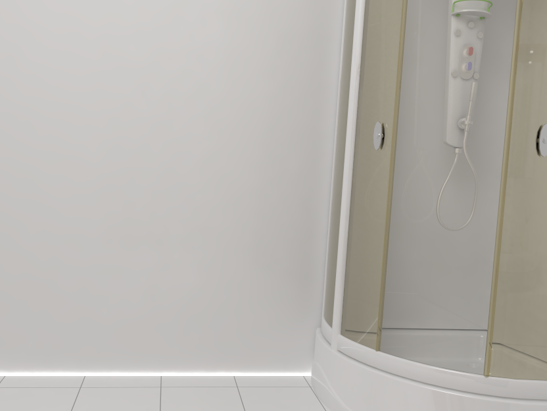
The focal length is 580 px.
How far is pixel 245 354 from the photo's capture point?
2.73 metres

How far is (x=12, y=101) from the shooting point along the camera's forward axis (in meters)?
2.47

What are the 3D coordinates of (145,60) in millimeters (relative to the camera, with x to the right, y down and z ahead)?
(-560, -635, 2561)

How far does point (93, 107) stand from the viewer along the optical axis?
2.54 metres

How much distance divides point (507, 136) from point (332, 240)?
0.90 m

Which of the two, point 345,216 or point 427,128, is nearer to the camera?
point 345,216

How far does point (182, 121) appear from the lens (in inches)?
103

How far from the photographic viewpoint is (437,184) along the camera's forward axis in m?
2.82

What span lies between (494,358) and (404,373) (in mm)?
319

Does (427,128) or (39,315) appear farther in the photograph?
(427,128)

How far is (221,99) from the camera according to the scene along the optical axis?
2.63m

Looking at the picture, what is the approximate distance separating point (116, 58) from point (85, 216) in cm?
70

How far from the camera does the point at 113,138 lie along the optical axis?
2.56m

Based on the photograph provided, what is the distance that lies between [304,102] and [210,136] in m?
0.47

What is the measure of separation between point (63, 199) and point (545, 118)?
76.1 inches

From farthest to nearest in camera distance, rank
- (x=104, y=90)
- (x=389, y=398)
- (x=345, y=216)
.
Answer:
(x=104, y=90) > (x=345, y=216) > (x=389, y=398)

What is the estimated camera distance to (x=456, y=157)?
2.63 metres

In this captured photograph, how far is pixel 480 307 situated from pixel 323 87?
134 cm

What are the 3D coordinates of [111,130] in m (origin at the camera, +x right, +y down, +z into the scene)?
(-0.71, -0.33, 2.56)

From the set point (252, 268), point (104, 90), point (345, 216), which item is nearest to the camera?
point (345, 216)

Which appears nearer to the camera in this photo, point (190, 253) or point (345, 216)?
point (345, 216)

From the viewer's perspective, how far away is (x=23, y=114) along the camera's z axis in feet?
8.16

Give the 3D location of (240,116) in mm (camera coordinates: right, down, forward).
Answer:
(-151, -405, 2651)
